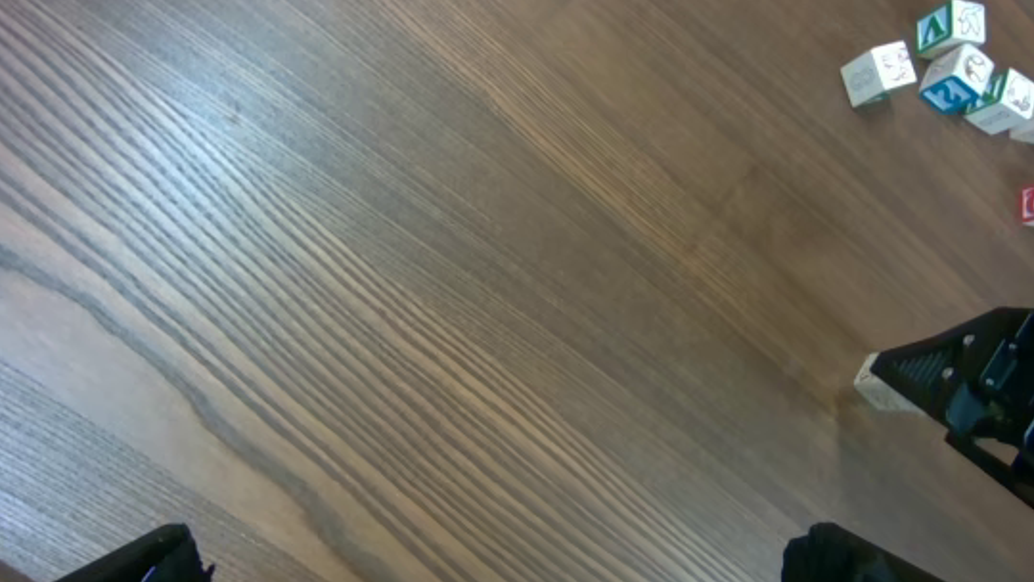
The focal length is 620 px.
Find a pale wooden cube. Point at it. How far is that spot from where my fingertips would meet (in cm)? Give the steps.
Where the fingertips would meet: pixel (497, 558), depth ≈ 9.5 cm
Pale wooden cube: pixel (958, 71), depth ≈ 44.2 cm
Forward = object depth - fingertip depth = 44.2 - 9.5 = 34.7 cm
Right of the fingertips ≈ 32.8 cm
Down from the fingertips ≈ -22.6 cm
Distance = sqrt(forward^2 + right^2 + down^2) = sqrt(34.7^2 + 32.8^2 + (-22.6)^2) = 52.8 cm
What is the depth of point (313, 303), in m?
0.338
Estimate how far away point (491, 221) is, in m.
0.369
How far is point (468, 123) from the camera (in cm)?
37.1
